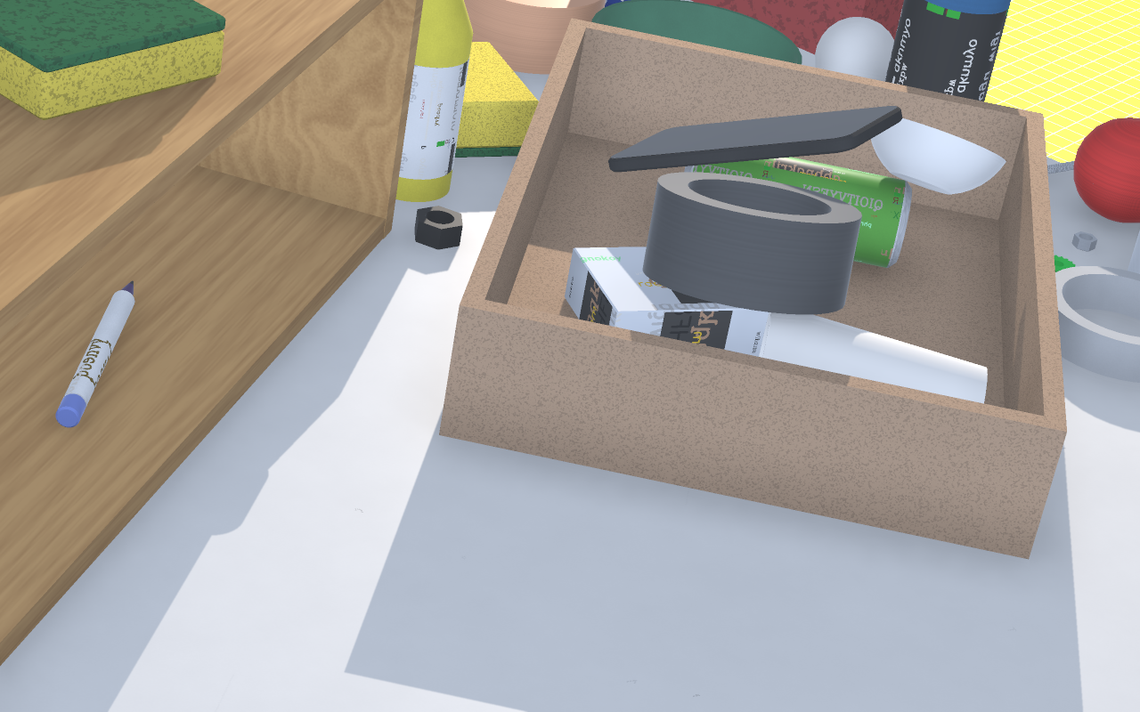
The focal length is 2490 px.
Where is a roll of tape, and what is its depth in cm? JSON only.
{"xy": [751, 243], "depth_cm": 124.9}
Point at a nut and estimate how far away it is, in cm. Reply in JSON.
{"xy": [438, 227], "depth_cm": 141.9}
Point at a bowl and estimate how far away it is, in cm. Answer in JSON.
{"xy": [934, 157], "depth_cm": 142.5}
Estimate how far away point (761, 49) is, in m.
1.688
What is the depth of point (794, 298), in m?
1.261
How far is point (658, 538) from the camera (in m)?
1.200
